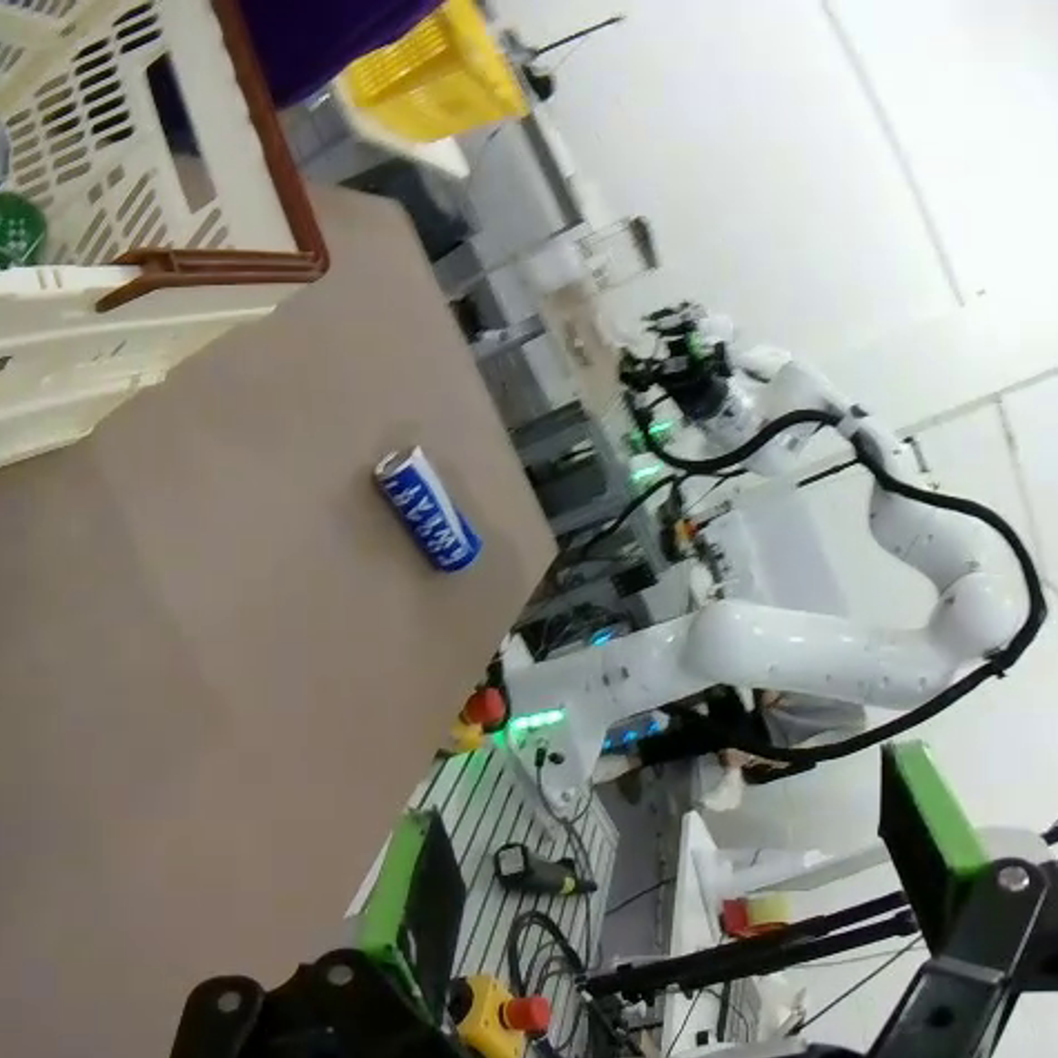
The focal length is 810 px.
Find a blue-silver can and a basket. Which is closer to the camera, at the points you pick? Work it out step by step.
Blue-silver can: pixel (408, 479), depth: about 76.1 cm
Basket: pixel (437, 83), depth: about 104.0 cm
Comparison: 76.1 < 104.0
Answer: blue-silver can
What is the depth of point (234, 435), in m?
0.57
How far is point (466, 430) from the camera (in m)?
1.06
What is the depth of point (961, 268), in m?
4.00
